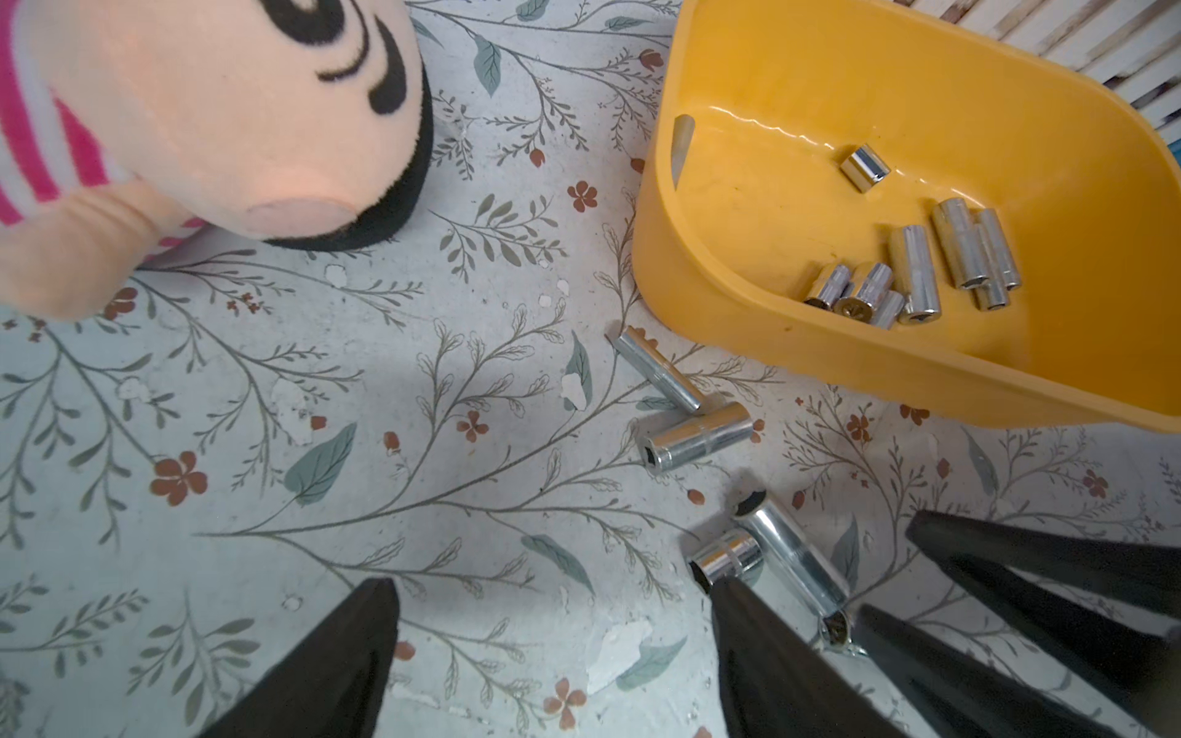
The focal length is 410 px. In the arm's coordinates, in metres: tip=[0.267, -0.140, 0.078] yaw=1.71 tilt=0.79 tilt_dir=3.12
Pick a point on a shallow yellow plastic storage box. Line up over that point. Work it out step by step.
Shallow yellow plastic storage box: at (797, 80)
Going straight down, the gripper lands at: (534, 559)
Error right in the picture ≈ 0.135 m
Error up in the picture ≈ 0.219 m
Picture right, in the arm's axes = (cos(yaw), sin(yaw)) = (cos(1.71), sin(1.71)) = (-0.139, 0.990)
Picture up, in the arm's axes = (-sin(yaw), cos(yaw)) = (-0.990, -0.139)
Move = error right × picture right + error up × picture up = 0.135 × (-0.139, 0.990) + 0.219 × (-0.990, -0.139) = (-0.236, 0.103) m
Goal = tip + move = (0.267, -0.140) + (-0.236, 0.103) = (0.031, -0.037) m
Distance to move = √((-0.236)² + 0.103²) = 0.257 m
Lined up before moving (within 0.02 m)? 0.257 ≥ 0.02, so no
